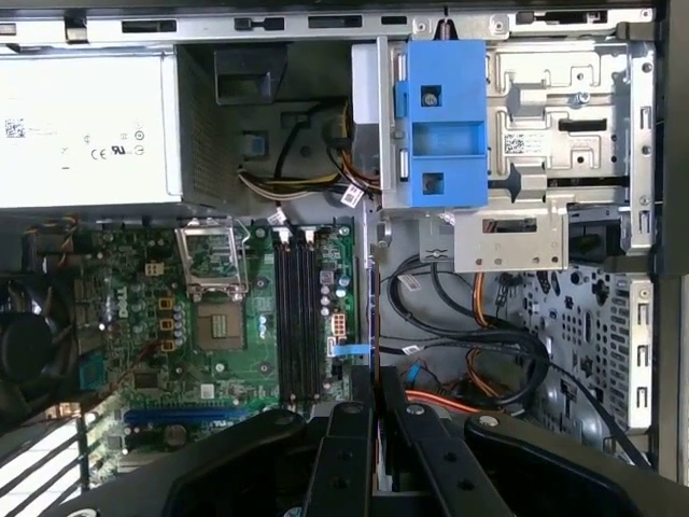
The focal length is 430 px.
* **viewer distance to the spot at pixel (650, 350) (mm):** 219
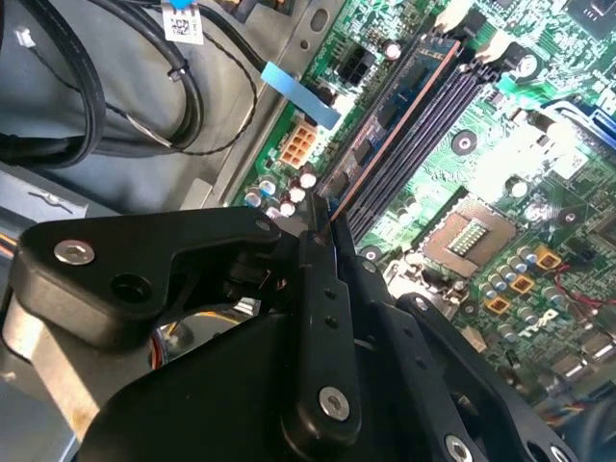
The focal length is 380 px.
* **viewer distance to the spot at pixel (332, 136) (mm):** 170
